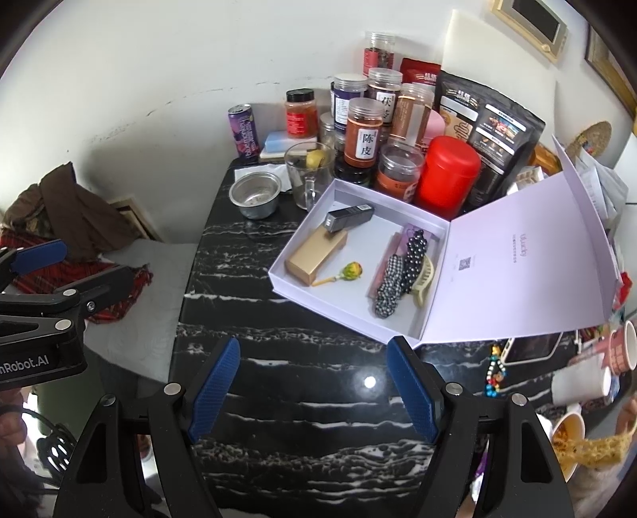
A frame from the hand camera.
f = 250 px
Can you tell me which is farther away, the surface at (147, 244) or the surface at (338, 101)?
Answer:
surface at (147, 244)
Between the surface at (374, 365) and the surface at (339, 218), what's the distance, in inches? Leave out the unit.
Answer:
8.5
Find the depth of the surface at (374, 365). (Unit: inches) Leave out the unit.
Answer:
12.5
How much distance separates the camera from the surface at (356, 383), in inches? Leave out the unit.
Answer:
12.1
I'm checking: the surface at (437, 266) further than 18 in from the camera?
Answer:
no
